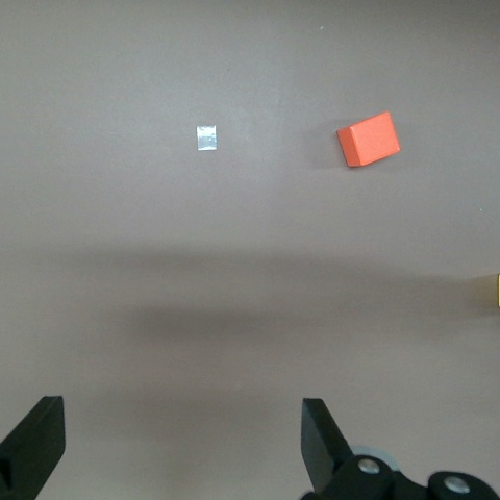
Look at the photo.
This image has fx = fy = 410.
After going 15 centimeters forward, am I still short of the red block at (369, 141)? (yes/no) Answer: yes
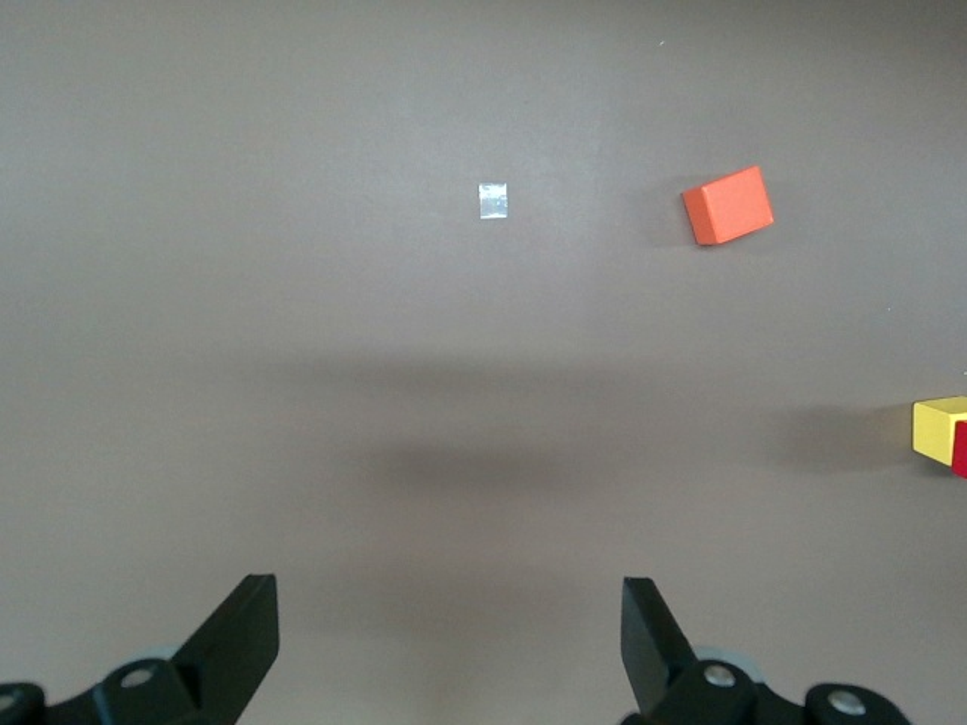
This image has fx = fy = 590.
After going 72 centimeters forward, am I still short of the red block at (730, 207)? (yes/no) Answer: no
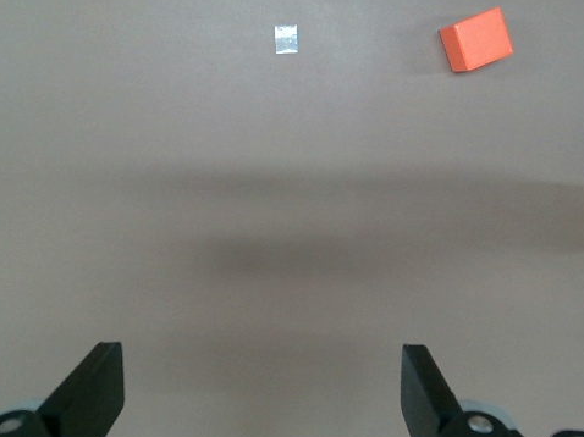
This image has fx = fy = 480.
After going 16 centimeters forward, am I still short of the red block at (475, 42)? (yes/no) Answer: yes
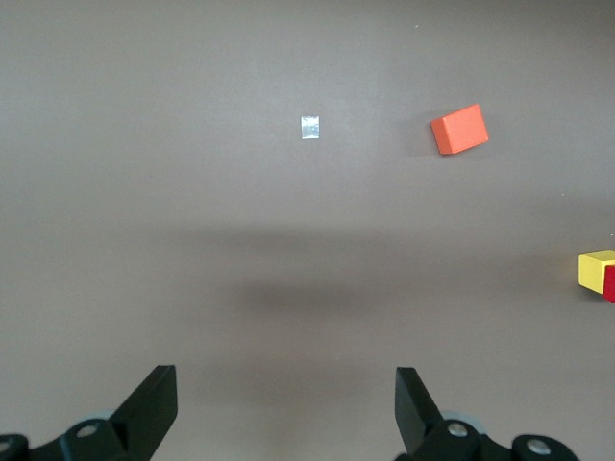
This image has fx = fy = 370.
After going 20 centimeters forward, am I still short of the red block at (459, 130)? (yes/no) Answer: yes
